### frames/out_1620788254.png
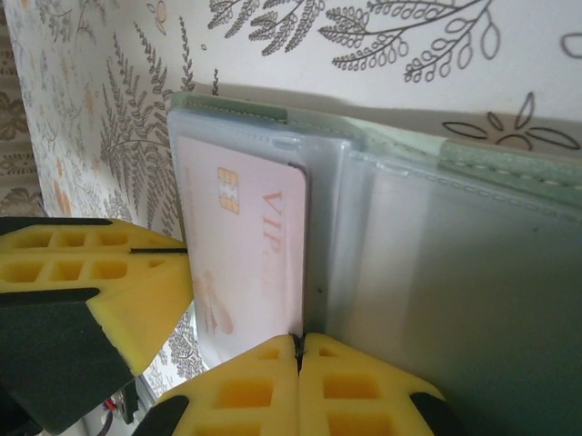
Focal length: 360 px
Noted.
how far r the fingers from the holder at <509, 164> roughly 6.7 centimeters
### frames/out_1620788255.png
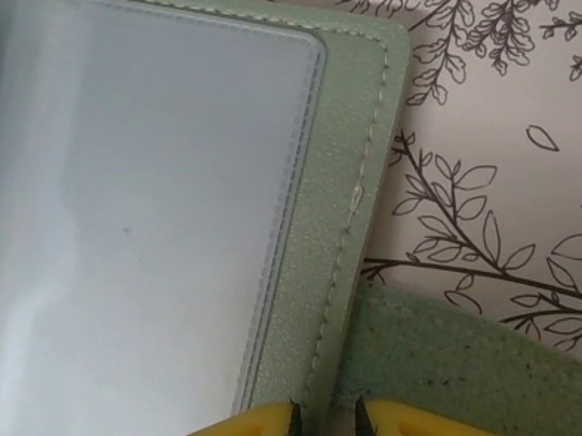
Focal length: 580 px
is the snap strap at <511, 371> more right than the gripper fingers yes
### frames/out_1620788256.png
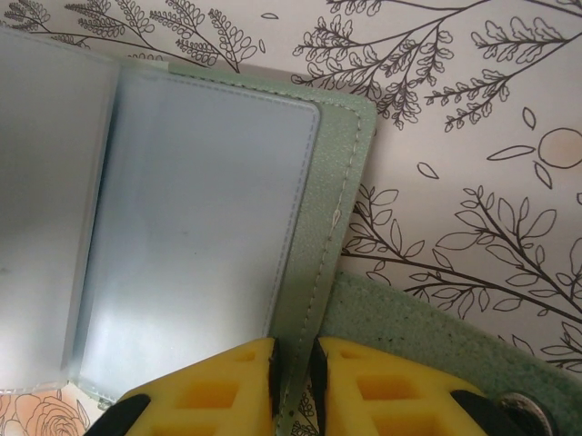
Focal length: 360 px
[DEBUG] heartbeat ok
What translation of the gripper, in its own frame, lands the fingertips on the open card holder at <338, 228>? 1.0 centimeters right, then 3.2 centimeters up, then 0.9 centimeters forward
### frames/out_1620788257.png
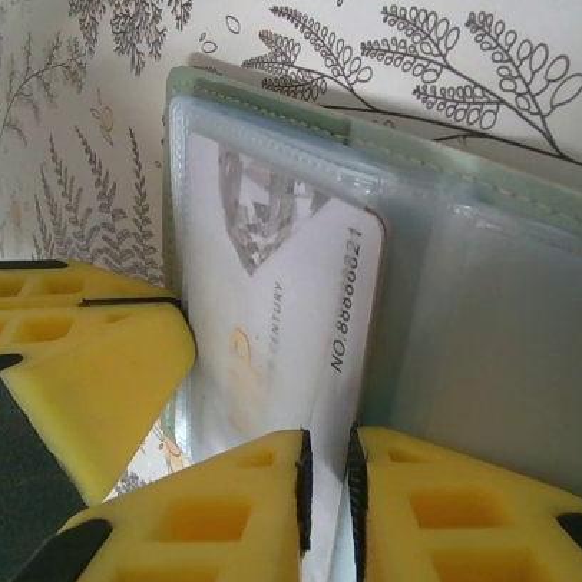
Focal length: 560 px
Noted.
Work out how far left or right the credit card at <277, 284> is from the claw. 1.0 centimeters left
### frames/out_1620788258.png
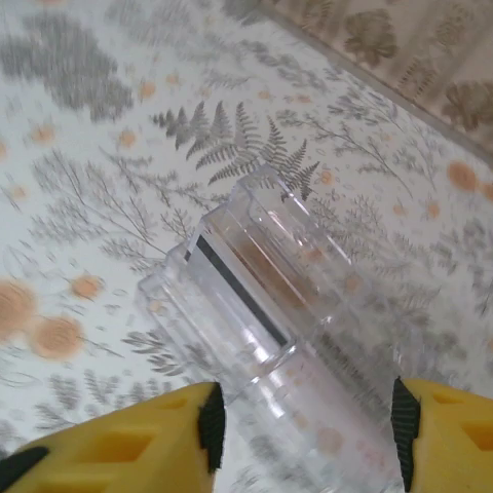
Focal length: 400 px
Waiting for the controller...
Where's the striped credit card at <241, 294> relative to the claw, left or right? left
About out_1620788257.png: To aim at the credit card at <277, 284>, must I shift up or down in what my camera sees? up
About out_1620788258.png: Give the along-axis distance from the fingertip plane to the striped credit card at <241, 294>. roughly 14.3 centimeters
